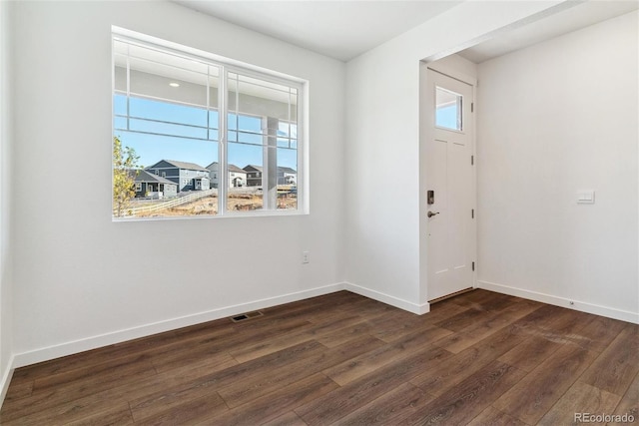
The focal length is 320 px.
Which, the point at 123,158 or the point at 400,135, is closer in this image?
the point at 123,158

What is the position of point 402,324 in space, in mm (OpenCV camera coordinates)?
(745, 1000, 2826)

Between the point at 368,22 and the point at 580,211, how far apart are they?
108 inches

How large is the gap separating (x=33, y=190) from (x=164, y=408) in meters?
1.69

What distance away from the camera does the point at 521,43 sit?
133 inches

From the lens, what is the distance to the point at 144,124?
2656mm

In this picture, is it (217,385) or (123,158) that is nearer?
(217,385)

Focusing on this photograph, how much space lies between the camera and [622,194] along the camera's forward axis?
2855mm

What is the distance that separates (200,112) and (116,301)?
5.77ft

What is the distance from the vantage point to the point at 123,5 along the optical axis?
7.95ft

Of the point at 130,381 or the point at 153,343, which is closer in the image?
the point at 130,381

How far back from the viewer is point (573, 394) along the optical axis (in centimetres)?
181

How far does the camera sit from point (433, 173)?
3428 mm

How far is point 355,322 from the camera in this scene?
288cm

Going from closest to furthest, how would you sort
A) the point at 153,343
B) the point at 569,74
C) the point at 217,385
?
the point at 217,385
the point at 153,343
the point at 569,74

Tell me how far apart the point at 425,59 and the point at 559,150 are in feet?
5.56

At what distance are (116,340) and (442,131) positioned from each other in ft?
12.0

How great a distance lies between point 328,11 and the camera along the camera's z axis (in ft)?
9.01

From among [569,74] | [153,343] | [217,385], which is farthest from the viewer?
[569,74]

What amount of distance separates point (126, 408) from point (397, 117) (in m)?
3.14

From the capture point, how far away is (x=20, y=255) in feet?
6.89

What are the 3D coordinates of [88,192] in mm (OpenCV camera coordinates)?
(-1705, -155, 2332)

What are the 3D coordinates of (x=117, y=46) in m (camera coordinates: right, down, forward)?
(-1.63, -1.34, 2.54)
